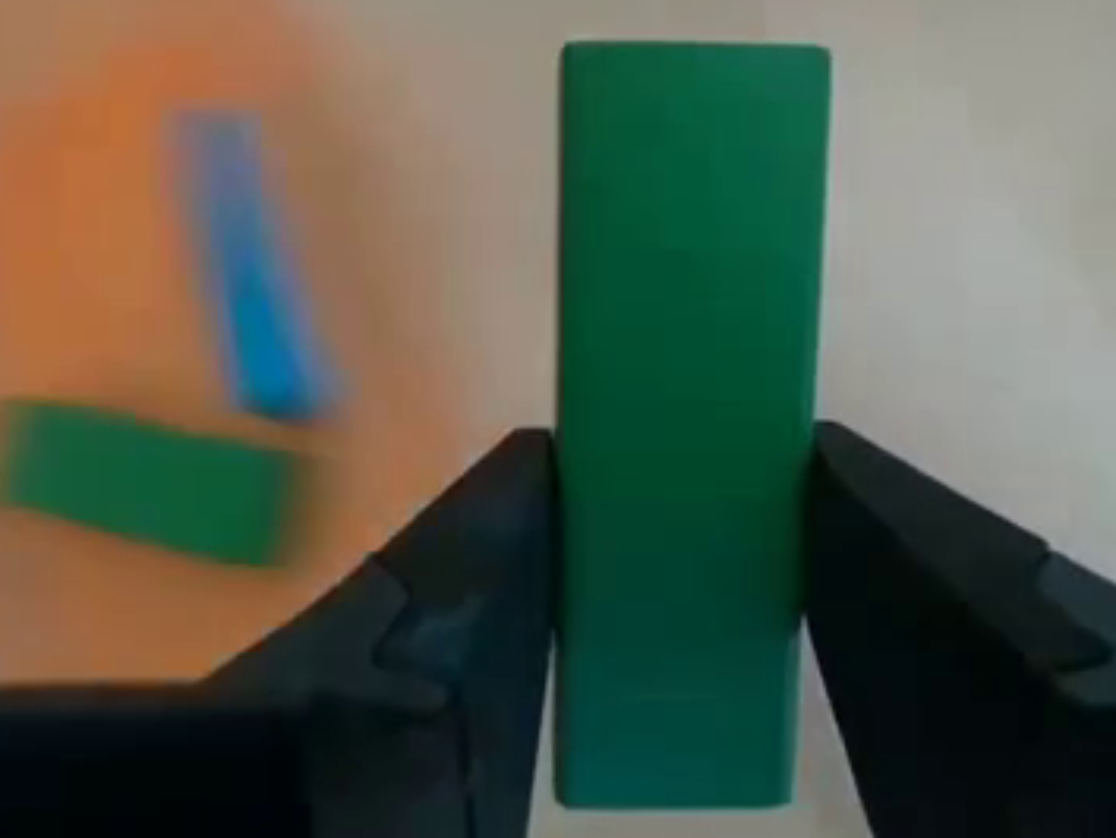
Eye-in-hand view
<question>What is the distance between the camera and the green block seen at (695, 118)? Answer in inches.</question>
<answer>approximately 3.6 inches</answer>
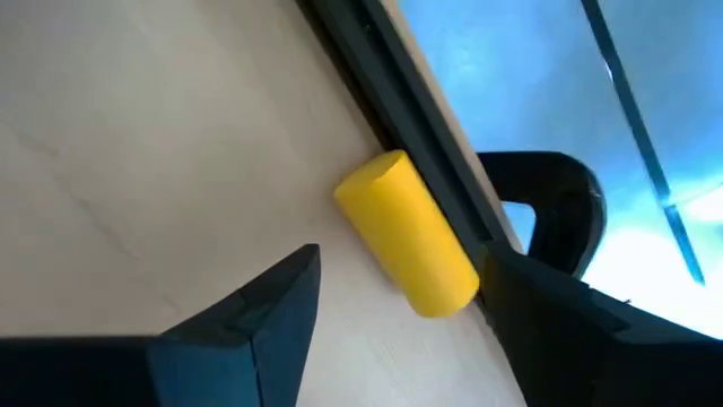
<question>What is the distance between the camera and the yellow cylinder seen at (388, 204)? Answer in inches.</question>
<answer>approximately 5.3 inches</answer>
